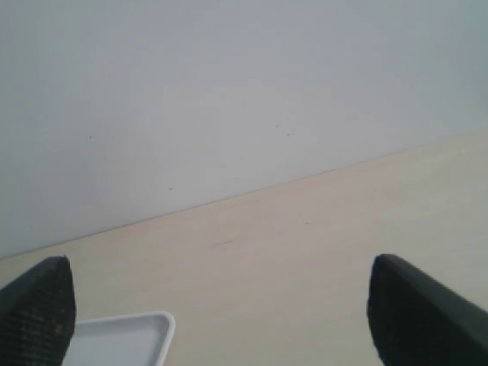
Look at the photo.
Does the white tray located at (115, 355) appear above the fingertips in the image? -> no
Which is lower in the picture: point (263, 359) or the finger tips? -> point (263, 359)
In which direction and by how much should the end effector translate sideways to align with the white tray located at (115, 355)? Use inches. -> left 4.1 inches
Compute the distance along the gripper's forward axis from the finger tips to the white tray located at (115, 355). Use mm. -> around 254 millimetres
